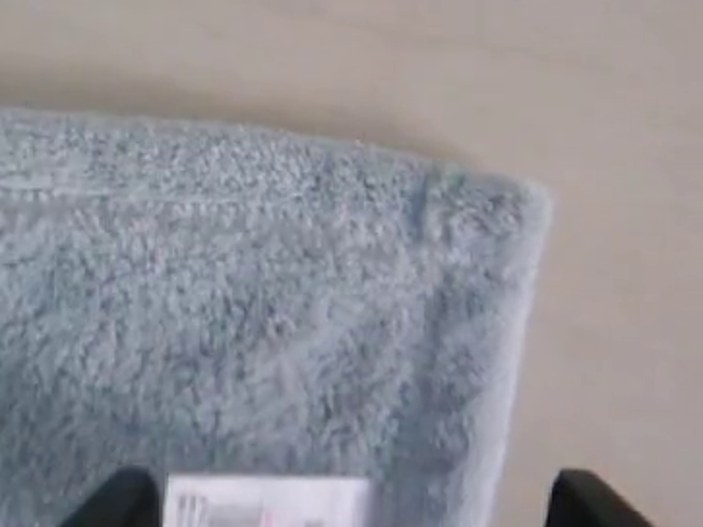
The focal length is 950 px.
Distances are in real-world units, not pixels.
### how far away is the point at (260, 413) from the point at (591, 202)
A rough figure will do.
0.08 metres.

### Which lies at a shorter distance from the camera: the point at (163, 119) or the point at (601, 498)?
The point at (601, 498).

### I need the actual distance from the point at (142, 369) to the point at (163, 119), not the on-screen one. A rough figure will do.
0.05 metres.

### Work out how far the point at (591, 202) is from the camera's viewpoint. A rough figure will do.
0.21 metres.

